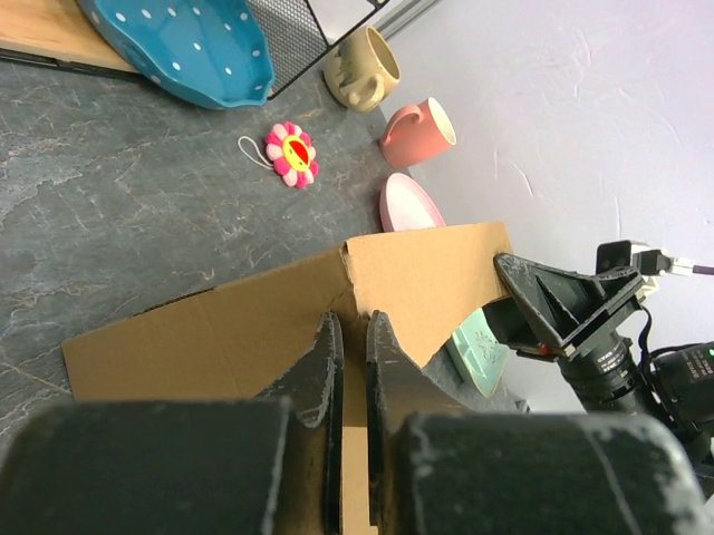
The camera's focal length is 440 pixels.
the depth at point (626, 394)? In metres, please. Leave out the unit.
0.36
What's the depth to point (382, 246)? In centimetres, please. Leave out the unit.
17
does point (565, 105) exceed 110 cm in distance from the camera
No
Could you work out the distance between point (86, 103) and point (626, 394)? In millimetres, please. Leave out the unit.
471
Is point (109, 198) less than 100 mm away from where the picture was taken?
No
